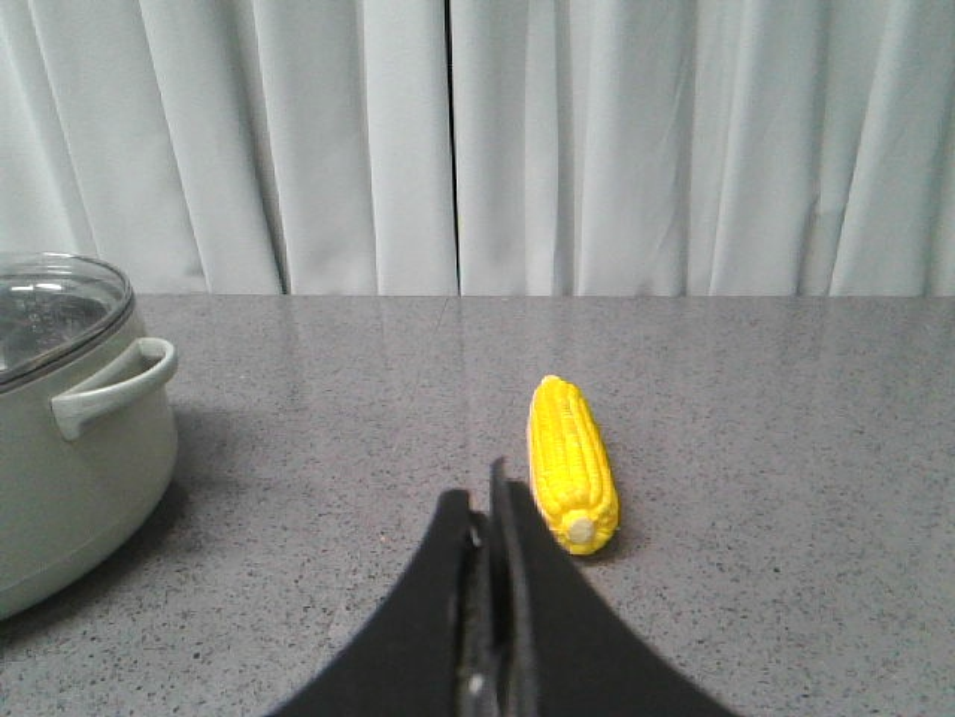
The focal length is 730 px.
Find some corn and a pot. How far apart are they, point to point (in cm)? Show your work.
Corn: pixel (572, 481), depth ≈ 41.0 cm
Pot: pixel (87, 429), depth ≈ 37.8 cm
Difference across the image ≈ 25.4 cm
Depth difference = 41.0 - 37.8 = 3.2 cm
Distance = sqrt(difference across the image^2 + depth difference^2) = sqrt(25.4^2 + 3.2^2) = 25.6 cm
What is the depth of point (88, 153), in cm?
76.9
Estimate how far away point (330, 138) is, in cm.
75.2
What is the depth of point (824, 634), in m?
0.367
